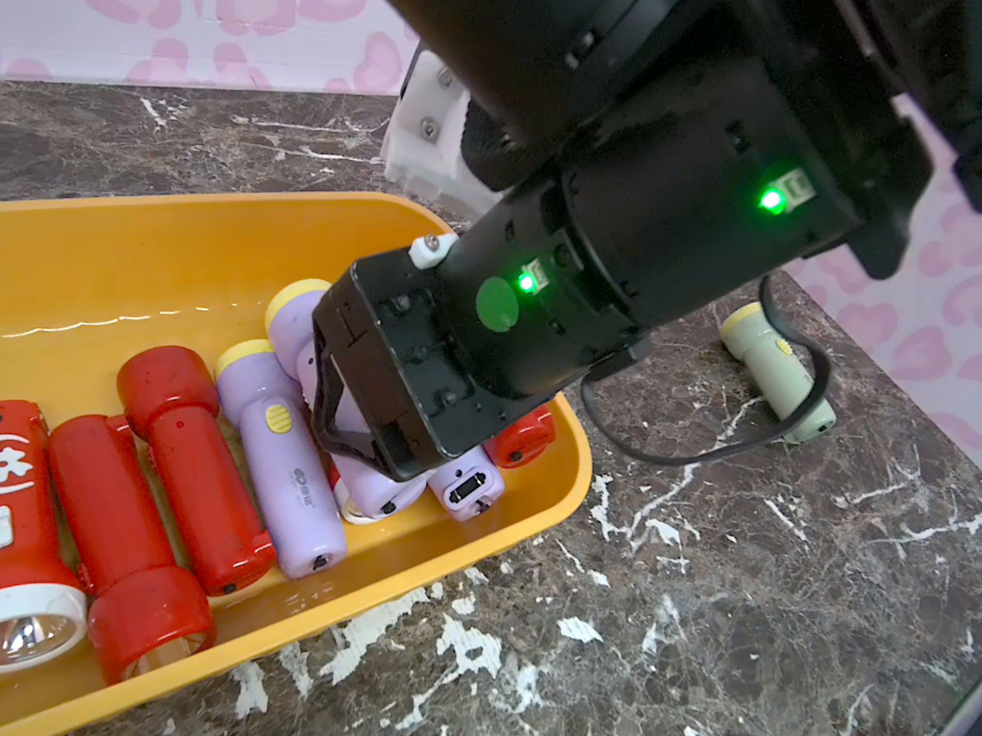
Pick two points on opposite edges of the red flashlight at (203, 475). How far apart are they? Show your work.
Physical size ~ 12.4 cm
Endpoints: (147, 350), (251, 583)
Apparent size = sqrt((251 - 147)**2 + (583 - 350)**2) = 255 px
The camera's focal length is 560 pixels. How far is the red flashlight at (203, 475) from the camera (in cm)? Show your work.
Distance from the camera = focal length * physical size / apparent size = 560 * 12.4 / 255 = 27.2 cm
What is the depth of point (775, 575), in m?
0.39
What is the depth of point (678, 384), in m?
0.48
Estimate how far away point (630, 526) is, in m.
0.38
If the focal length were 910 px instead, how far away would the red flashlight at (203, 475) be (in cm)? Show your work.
Distance from the camera = focal length * physical size / apparent size = 910 * 12.4 / 255 = 44.3 cm
